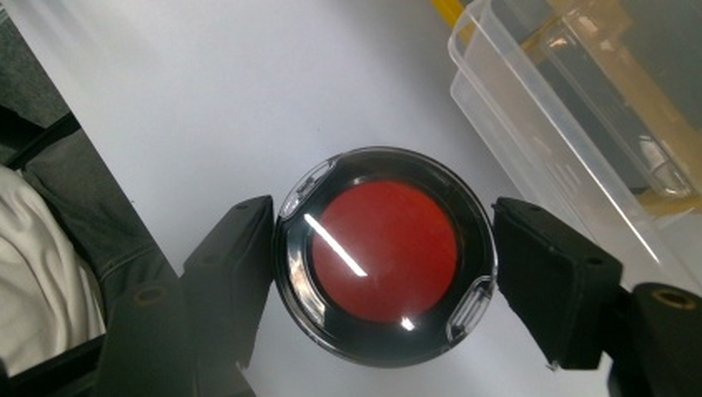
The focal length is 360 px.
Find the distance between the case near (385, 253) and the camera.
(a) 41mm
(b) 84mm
(b)
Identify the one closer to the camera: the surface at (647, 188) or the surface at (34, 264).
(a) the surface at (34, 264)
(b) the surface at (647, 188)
(b)
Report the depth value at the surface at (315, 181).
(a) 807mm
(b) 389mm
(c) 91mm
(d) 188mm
(c)
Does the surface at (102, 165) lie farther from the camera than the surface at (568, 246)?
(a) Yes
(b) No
(a)
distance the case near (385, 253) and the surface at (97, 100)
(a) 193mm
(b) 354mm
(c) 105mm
(b)
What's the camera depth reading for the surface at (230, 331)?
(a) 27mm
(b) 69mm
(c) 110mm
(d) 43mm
(b)
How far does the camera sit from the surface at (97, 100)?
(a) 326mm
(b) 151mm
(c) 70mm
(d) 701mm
(a)
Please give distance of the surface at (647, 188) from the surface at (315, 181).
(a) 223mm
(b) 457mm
(a)
